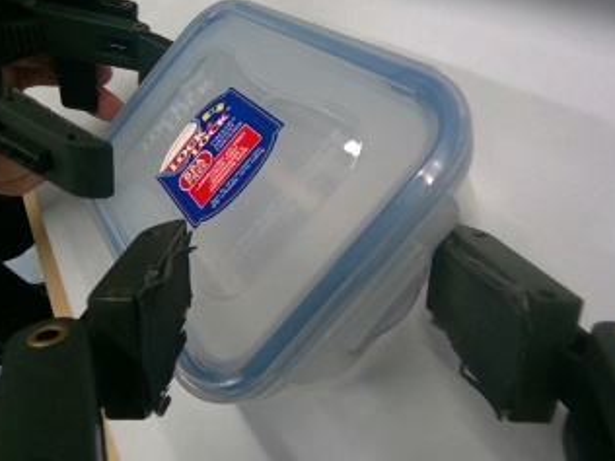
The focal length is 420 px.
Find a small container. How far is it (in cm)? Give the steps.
Location: (290, 135)
Opposite edges: (204, 396), (333, 34)
Size in the image = √((333 - 204)² + (396 - 34)²) = 384 px
Actual size ≈ 9.8 cm
Distance from the camera = focal length × actual size / size in the image = 420 × 9.8 / 384 = 10.7 cm
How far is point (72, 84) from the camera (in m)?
0.205
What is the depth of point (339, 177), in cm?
9.6
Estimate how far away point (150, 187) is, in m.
0.133
